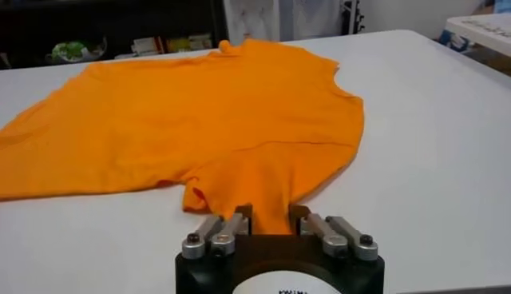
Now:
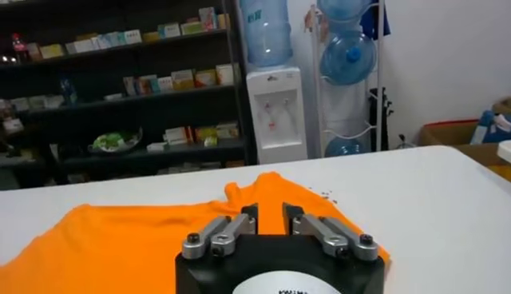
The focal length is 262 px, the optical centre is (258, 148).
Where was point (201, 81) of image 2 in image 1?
out of view
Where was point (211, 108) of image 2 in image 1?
[182, 17]
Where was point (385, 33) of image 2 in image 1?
out of view
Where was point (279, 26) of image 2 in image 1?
out of view
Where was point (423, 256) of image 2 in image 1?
[378, 88]
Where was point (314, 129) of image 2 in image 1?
hidden
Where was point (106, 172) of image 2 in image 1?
hidden
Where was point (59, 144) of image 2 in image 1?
[9, 53]
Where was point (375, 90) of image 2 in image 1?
[349, 3]
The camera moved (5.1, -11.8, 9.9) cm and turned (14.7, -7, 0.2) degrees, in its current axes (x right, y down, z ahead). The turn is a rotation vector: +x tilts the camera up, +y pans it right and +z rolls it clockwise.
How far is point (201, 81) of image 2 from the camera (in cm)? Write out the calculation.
Match in image 1: out of view, so can't triangulate
Depth ≈ 175.1 cm
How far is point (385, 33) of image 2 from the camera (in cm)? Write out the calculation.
Match in image 1: out of view, so can't triangulate
Depth ≈ 135.3 cm
